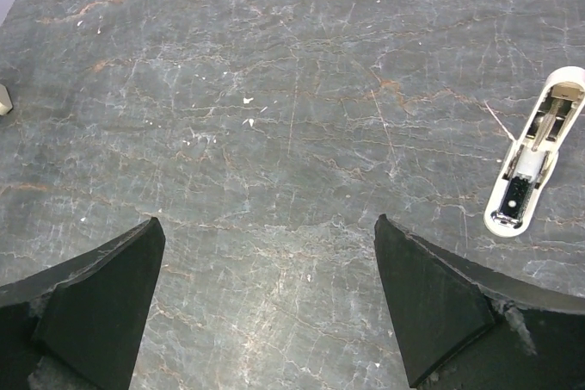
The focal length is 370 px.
1. How long is the stapler at <527, 165> physically, in centimeters? Tell me briefly.
Maybe 11.4 cm.
